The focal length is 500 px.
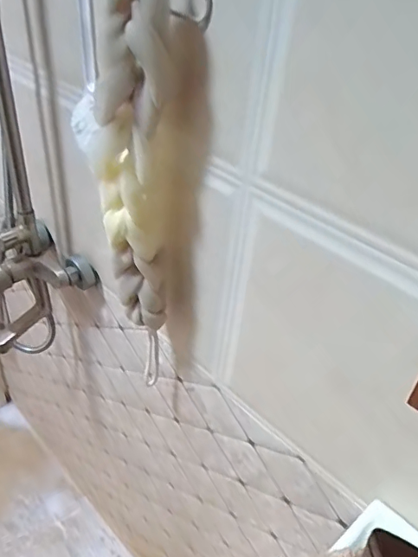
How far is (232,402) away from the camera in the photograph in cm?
65.6

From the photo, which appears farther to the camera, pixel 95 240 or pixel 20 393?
pixel 20 393

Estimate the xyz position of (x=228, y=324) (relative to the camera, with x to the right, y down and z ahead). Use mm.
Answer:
(23, 57, 612)

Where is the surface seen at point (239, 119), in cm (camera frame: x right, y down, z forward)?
(2.7, -14.2, 47.0)

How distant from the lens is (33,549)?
139.0 centimetres

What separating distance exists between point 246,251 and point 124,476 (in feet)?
2.721

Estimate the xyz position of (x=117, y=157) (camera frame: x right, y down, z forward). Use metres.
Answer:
(-0.096, -0.125, 0.533)

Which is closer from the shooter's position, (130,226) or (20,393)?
(130,226)

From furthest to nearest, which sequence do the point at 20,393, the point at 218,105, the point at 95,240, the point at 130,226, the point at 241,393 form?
1. the point at 20,393
2. the point at 95,240
3. the point at 241,393
4. the point at 130,226
5. the point at 218,105

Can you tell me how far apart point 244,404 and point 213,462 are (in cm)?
18.2

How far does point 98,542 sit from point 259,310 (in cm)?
114.3

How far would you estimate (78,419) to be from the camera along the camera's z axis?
126.7 cm

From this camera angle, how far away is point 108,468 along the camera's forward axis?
1174 millimetres

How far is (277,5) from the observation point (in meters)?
0.410

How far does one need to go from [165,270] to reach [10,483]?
4.558 feet

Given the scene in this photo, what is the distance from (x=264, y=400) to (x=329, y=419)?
8.7cm

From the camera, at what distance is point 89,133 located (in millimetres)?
665

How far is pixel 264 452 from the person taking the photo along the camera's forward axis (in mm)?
645

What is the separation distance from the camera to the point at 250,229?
1.712 feet

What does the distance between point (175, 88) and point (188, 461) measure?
23.25 inches

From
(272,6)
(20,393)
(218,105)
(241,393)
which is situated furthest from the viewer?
(20,393)

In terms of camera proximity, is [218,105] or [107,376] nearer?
[218,105]

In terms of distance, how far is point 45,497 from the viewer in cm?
144.7
